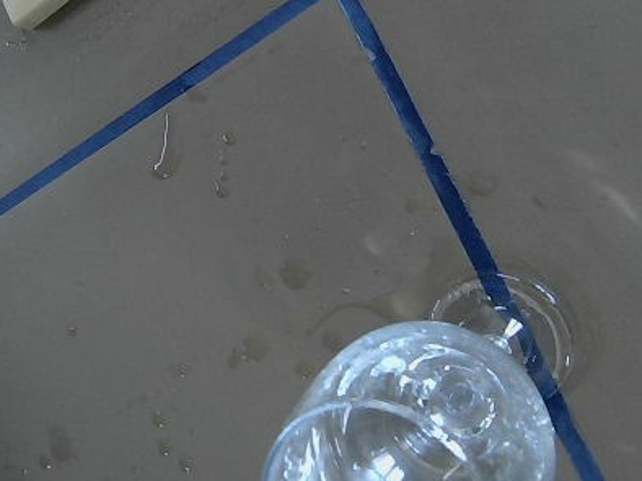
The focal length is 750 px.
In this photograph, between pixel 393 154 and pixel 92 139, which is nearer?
pixel 393 154

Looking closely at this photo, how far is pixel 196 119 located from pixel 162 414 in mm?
181

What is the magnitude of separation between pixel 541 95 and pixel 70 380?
13.09 inches

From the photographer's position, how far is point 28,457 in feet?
1.646

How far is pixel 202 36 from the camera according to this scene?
421mm

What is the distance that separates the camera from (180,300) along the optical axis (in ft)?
1.459

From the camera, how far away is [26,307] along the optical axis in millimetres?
489

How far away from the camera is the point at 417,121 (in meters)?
0.382

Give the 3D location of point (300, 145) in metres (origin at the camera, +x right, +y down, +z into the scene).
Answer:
(-0.011, -0.051, 0.407)

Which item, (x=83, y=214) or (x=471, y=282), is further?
(x=83, y=214)

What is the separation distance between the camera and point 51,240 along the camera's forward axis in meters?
0.476

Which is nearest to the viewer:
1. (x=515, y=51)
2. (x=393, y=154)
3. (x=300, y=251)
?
(x=515, y=51)

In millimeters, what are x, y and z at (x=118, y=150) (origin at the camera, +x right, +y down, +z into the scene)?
(-124, -55, 451)

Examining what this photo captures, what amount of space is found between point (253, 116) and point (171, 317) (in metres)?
0.131

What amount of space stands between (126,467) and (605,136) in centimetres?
33.7

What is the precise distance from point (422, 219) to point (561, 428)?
0.386 ft

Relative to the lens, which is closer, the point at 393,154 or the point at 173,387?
the point at 393,154

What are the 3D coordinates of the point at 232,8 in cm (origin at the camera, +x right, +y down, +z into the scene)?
(-4.9, -12.9, 41.3)

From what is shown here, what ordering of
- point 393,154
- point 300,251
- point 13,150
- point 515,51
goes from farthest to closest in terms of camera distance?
point 13,150 → point 300,251 → point 393,154 → point 515,51

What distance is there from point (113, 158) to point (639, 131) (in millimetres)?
288

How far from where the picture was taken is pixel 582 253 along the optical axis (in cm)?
36.1

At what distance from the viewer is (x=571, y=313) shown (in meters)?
0.366

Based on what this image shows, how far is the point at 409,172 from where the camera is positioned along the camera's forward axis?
38.7 centimetres
